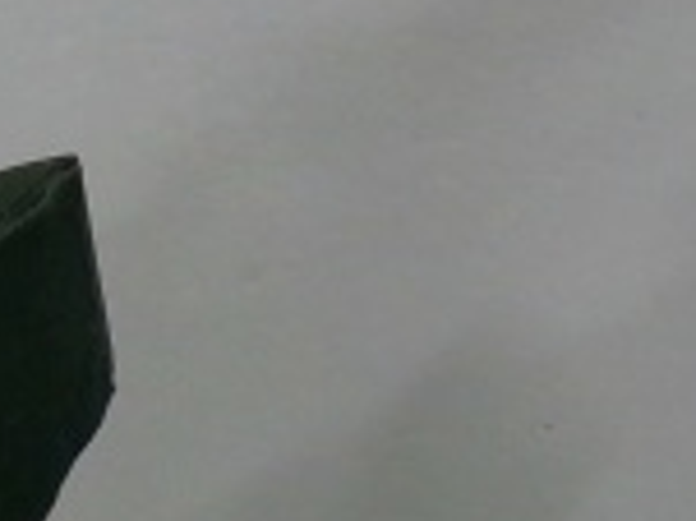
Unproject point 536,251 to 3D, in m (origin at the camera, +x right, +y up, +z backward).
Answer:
(0.028, 0.001, -0.145)

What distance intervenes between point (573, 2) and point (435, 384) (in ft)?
0.223

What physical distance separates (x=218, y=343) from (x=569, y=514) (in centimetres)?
5.5

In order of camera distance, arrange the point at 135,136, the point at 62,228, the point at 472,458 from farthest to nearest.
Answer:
the point at 135,136, the point at 472,458, the point at 62,228

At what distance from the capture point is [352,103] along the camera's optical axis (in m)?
0.161

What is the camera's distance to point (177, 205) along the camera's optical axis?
15.8 cm

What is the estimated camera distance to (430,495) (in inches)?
5.26

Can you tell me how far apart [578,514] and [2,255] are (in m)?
0.081

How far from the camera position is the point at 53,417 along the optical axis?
92 millimetres

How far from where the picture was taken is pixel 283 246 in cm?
15.2

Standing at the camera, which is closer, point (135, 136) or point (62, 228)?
point (62, 228)

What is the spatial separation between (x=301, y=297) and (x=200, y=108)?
38 mm

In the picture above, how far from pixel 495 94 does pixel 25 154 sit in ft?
0.248

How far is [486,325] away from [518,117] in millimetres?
34

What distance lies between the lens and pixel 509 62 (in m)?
0.159

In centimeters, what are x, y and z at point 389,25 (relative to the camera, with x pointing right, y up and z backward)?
(0.7, 3.8, -16.5)

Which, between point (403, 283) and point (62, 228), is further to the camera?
point (403, 283)

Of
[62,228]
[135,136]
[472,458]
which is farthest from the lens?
[135,136]

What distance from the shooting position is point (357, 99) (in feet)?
0.527

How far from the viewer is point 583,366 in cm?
13.7

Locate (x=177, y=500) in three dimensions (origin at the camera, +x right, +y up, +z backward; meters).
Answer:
(-0.023, -0.033, -0.139)

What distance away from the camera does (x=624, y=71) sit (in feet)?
0.509
